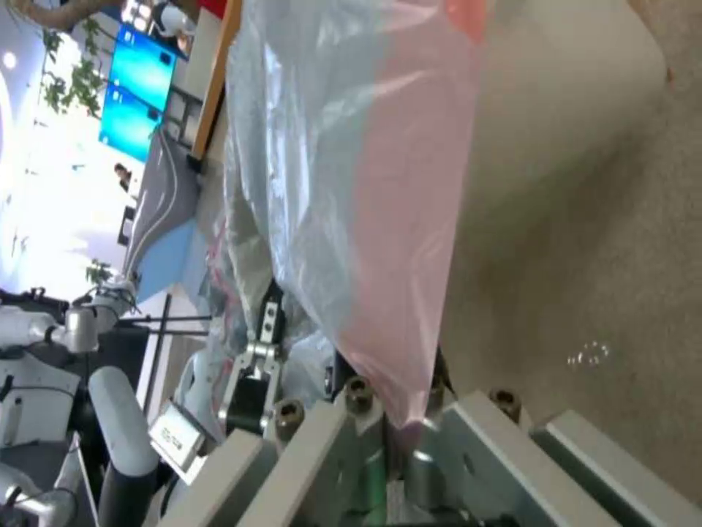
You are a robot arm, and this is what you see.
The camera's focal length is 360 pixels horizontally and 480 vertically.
Q1. Point 132,456 from point 95,476, distance in meters?
A1. around 0.48 metres

Q2. In this picture, how far from the camera is point 132,456 in meters?
A2. around 1.13 metres

Q3. Find the distance between point 95,476 and the camera. (Unit: meters)
A3. around 1.42 metres

